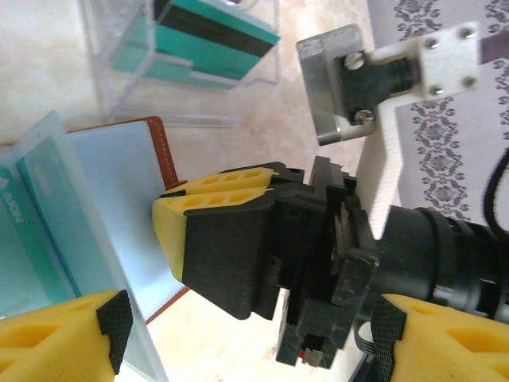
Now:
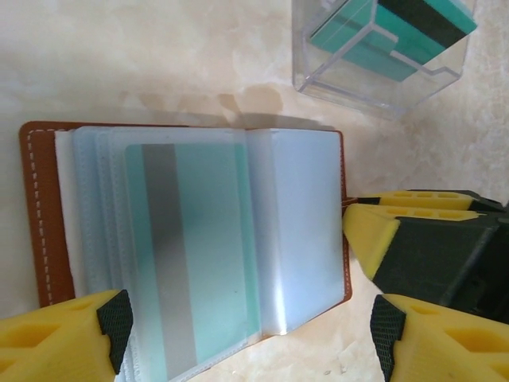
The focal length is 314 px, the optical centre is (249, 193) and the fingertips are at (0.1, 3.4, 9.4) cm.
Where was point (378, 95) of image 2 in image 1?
[209, 105]
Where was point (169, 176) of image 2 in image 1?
out of view
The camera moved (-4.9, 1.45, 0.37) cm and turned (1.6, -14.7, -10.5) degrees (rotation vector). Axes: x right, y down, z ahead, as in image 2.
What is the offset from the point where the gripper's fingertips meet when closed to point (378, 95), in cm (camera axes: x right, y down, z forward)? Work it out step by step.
Same point in image 1: (209, 105)
Lens distortion: small
With the camera's turn undone = (209, 105) rotated by (-1.6, 14.7, 10.5) degrees = (306, 115)
Disparity in x = 306 - 378 = -72 px
Pixels from centre = 306 - 249 = 57 px
Depth = (focal length * move right - pixels from centre * move ahead) / disparity = (314 * (-4.9) - 57 * 0.37) / (-72) = (-1538.6 - 21.09) / (-72) = -1559.69 / (-72) = 21.7 cm
Right of the camera ≈ 9.0 cm
Down from the camera ≈ -6.9 cm
From the fingertips = (right, down, depth) - fingertips = (9.0, -6.9, 21.7) - (0.1, 3.4, 9.4) = (8.9, -10.3, 12.3) cm
Between the fingers? no
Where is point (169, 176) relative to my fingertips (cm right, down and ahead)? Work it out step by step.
Same point in image 1: out of view, so can't triangulate
Estimated depth ≈ 11.3 cm
Right of the camera = (x - centre x) * depth / focal length = (169 - 249) * 11.3 / 314 = -2.9 cm
Down from the camera = (y - centre y) * depth / focal length = (176 - 193) * 11.3 / 314 = -0.6 cm
From the fingertips = (right, down, depth) - fingertips = (-2.9, -0.6, 11.3) - (0.1, 3.4, 9.4) = (-3.0, -4.0, 1.9) cm
Between the fingers? no
